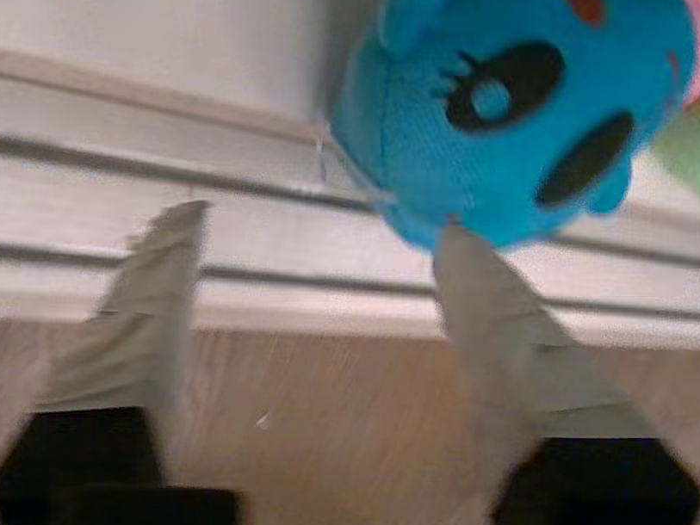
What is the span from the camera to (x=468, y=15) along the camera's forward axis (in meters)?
0.166

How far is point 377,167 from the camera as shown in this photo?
197mm

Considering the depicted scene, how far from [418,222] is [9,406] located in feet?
0.764

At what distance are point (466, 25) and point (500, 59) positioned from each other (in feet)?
0.046

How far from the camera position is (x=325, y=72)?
0.218 meters

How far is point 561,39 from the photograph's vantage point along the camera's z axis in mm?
167

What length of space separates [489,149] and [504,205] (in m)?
0.021

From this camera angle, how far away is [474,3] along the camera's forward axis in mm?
165

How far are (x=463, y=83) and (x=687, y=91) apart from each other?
8.1 cm

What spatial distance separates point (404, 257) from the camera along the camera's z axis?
0.288 metres

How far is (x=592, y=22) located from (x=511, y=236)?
0.222ft

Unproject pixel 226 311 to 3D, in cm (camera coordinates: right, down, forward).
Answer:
(-5.7, 2.2, 25.1)

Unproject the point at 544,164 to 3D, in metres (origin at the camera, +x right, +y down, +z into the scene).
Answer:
(0.059, -0.030, 0.180)

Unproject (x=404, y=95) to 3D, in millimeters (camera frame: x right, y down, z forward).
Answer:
(16, -52, 178)

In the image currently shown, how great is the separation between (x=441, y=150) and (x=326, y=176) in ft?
0.244

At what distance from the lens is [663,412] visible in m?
0.651

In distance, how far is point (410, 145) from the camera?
18.3 centimetres

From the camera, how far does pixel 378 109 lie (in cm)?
18.6
